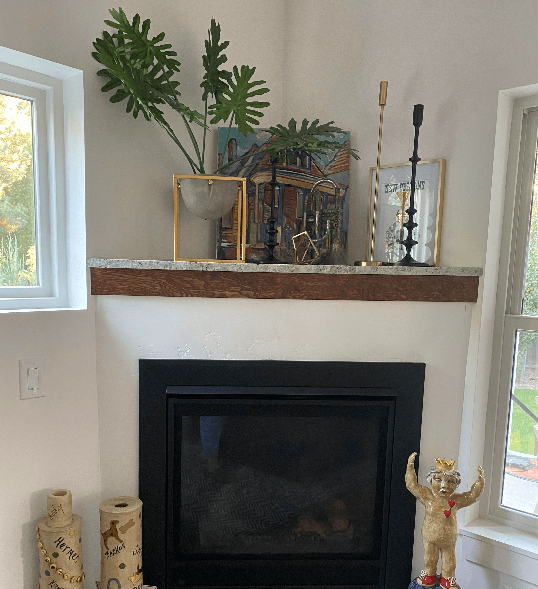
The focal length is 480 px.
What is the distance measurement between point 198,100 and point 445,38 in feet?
3.13

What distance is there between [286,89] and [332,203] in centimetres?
59

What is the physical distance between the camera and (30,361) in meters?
1.45

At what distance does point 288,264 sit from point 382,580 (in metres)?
1.18

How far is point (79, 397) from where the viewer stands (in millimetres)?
1566

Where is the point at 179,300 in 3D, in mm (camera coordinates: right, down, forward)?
(-297, 21, 1581)

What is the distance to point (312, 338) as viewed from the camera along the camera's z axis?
1632 mm

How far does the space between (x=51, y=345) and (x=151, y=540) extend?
75 centimetres

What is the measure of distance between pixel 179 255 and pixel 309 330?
58 centimetres

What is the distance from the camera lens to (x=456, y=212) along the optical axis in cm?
176

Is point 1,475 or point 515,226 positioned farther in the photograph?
point 515,226

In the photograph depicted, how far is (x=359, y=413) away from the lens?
167 centimetres

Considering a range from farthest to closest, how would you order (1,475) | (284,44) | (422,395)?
(284,44), (422,395), (1,475)

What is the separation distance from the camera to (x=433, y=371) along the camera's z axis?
1.68 meters

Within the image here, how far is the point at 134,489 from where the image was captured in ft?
5.33

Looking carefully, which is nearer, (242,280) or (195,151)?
(242,280)

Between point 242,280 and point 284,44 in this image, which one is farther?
point 284,44

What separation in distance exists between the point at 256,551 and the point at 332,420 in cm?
55

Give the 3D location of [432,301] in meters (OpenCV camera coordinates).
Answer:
(0.57, 0.02, 1.65)

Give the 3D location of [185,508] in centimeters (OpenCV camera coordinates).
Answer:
(-29, 75, 167)

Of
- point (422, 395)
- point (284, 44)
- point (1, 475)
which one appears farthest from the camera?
point (284, 44)

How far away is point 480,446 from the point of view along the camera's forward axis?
179 cm

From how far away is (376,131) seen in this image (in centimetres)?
194
